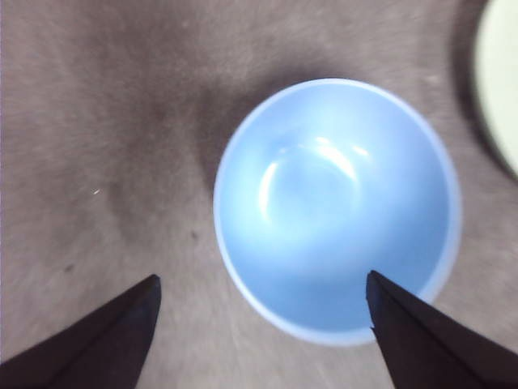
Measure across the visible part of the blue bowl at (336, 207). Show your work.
Actual size ≈ 13.8 cm
Edges: (233, 279), (439, 139)
Size in pixels = sqrt((439 - 233)^2 + (279 - 139)^2) = 249 px
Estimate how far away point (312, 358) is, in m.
0.246
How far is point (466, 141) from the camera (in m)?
0.275
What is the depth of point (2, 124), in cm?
21.6
